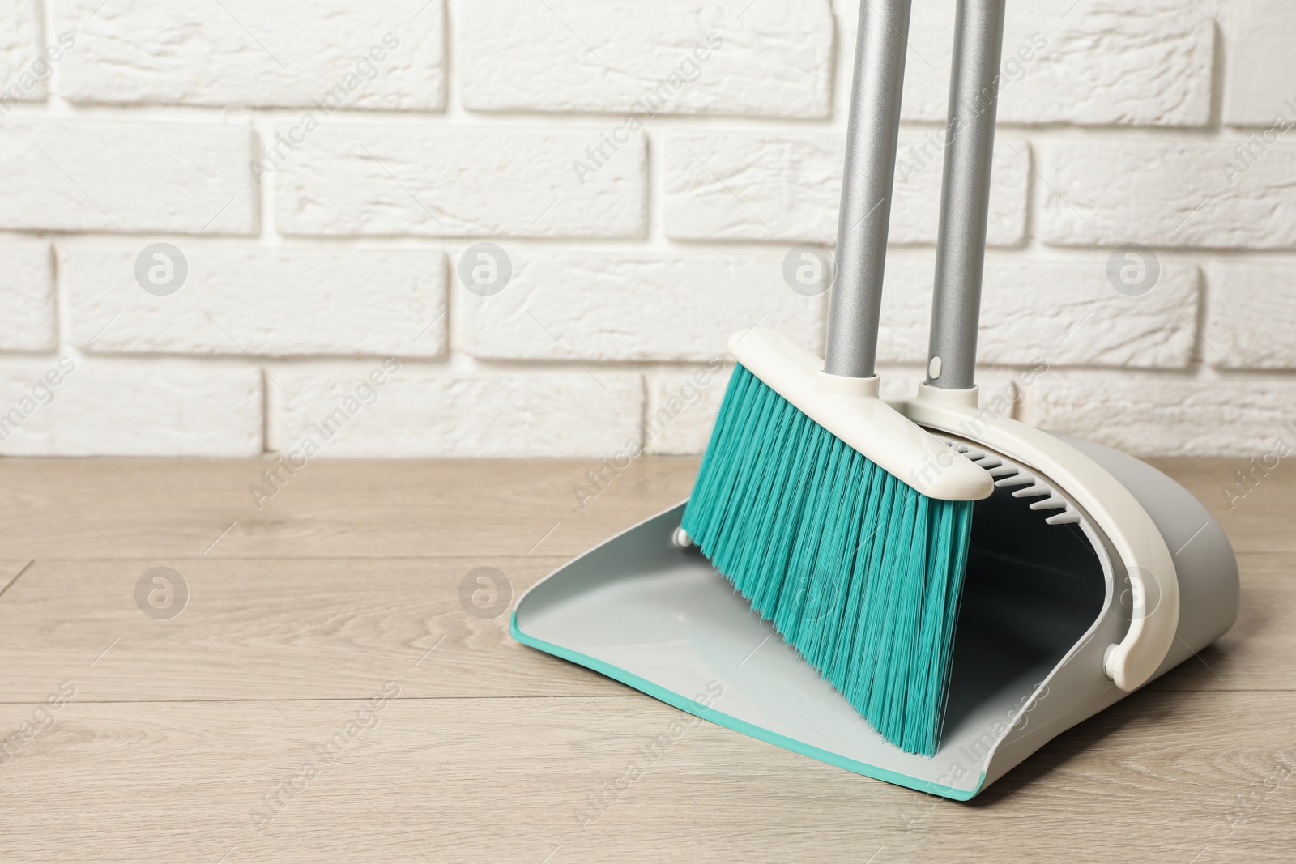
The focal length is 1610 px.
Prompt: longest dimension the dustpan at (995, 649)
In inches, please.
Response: About 12.8 in.

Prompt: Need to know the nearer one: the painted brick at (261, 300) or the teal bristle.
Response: The teal bristle.

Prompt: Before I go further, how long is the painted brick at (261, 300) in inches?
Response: About 9.7 in.

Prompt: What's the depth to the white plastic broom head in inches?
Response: About 27.6 in.

